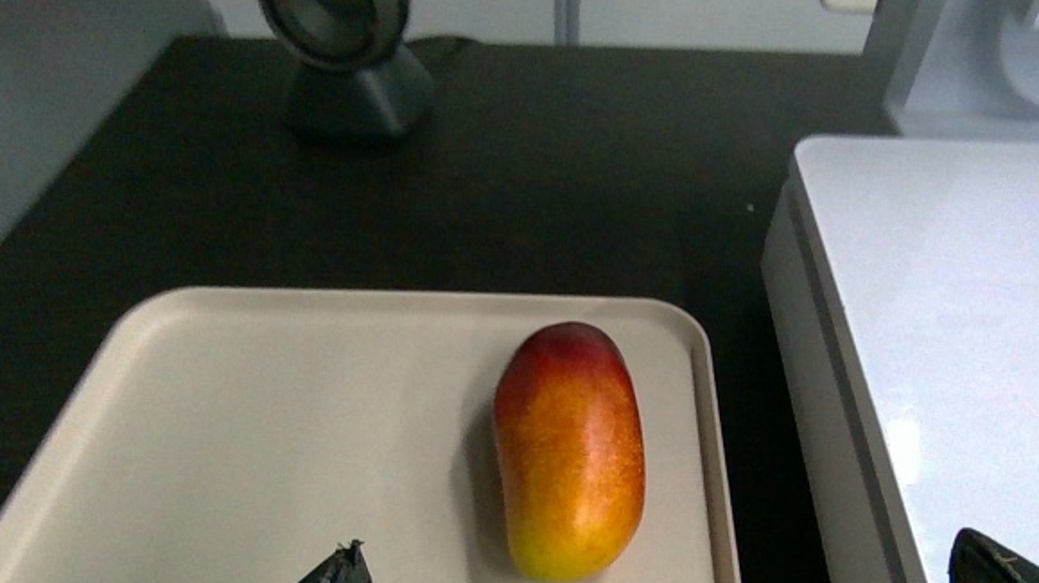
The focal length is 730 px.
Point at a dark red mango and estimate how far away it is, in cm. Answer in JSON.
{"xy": [567, 451], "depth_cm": 26.8}
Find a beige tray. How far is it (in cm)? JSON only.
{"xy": [268, 469], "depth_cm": 32.2}
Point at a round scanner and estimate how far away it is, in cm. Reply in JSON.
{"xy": [347, 29], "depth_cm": 45.0}
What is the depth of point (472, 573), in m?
0.29
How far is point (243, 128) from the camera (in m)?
0.50
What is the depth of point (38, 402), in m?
0.34
